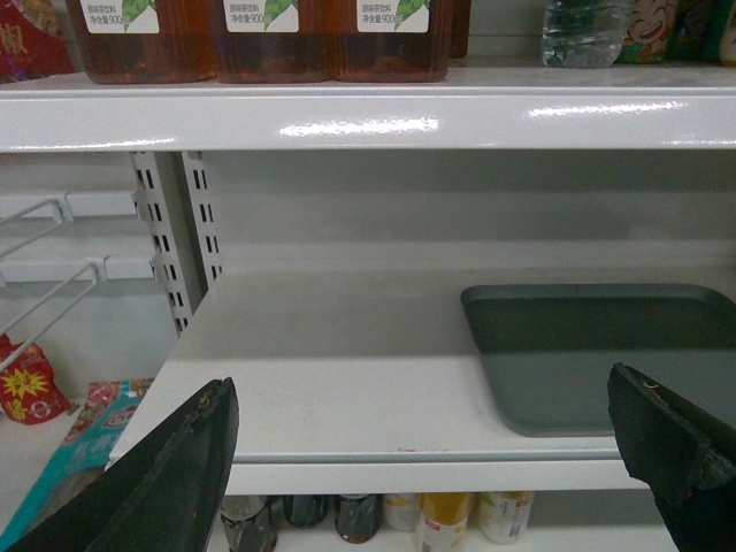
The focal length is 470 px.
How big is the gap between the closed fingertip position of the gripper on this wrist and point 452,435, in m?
0.341

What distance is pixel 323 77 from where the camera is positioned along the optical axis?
273 millimetres

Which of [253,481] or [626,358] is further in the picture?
[626,358]

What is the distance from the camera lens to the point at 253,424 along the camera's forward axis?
1.412ft

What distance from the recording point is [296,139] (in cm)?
25.0

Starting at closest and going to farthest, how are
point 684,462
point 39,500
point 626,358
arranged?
point 684,462 < point 626,358 < point 39,500

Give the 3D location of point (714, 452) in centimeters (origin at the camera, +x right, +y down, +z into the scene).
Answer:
(5.2, 2.6, 7.2)

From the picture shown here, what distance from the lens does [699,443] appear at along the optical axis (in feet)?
0.246

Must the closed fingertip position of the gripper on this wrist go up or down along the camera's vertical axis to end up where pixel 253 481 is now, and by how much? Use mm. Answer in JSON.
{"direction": "down", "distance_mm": 147}

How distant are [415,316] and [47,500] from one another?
52.5cm

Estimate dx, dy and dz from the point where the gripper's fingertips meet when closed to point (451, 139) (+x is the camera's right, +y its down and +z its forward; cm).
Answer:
(3.0, -10.1, 15.0)

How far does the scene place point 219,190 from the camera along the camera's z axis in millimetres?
631

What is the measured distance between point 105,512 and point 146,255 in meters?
0.681

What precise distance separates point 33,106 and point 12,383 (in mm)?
661

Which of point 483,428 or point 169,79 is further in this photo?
point 483,428

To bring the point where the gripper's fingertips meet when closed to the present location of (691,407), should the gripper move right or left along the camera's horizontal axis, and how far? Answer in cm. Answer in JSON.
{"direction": "right", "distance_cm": 4.7}

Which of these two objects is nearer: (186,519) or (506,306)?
(186,519)

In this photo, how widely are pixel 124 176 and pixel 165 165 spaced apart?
5.2cm

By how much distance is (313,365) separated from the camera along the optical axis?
50.7 cm

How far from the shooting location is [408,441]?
16.24 inches

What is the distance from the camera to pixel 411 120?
0.809 feet

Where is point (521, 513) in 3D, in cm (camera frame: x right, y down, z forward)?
(18.1, 29.5, 59.4)

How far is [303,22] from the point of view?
0.251m

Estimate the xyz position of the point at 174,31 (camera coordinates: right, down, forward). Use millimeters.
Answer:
(-115, -142, 259)

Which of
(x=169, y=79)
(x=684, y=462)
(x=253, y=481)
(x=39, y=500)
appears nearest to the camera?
(x=684, y=462)

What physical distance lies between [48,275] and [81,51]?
507 millimetres

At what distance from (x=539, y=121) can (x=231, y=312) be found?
1.531ft
